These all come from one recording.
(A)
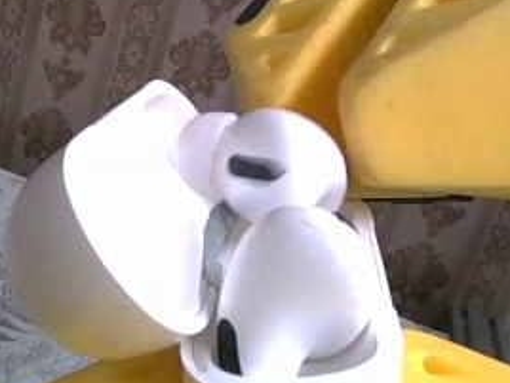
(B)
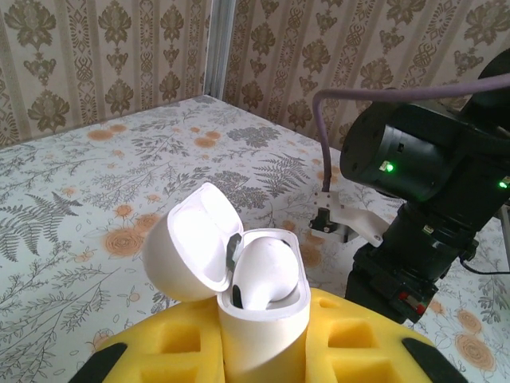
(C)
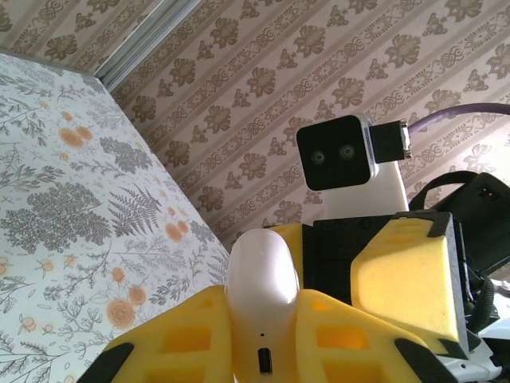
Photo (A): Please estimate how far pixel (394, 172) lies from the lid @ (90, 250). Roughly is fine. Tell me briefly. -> Around 5 cm, point to point.
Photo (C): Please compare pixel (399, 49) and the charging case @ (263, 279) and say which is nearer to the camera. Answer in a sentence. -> The charging case @ (263, 279) is closer to the camera.
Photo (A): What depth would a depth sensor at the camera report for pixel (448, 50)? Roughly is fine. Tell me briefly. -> Close to 10 cm.
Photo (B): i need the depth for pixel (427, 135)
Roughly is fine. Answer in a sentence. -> I'd say 20 cm.
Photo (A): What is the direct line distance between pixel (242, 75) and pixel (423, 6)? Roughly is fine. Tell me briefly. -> About 3 cm apart.
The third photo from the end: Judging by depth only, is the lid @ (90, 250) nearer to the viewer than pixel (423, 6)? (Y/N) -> Y
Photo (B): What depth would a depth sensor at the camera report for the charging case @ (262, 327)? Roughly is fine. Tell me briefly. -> Depth: 6 cm.
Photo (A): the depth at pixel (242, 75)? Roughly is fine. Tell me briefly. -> Close to 12 cm.
